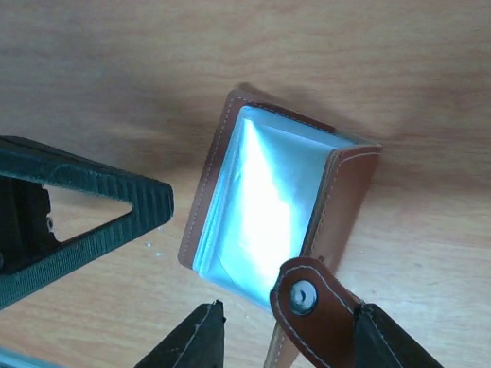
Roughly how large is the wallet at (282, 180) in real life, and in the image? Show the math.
Physical size ~ 9.6 cm
Edge pixels: (238, 293), (308, 116)
Size in pixels = sqrt((308 - 238)**2 + (293 - 116)**2) = 190 px
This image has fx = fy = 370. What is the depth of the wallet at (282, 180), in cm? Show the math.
Depth = focal length * physical size / size in pixels = 370 * 9.6 / 190 = 18.7 cm
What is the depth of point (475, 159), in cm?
16.6
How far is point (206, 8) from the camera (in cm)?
19.6
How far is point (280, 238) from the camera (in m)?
0.174
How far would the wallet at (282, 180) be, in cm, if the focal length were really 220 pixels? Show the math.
Depth = focal length * physical size / size in pixels = 220 * 9.6 / 190 = 11.1 cm
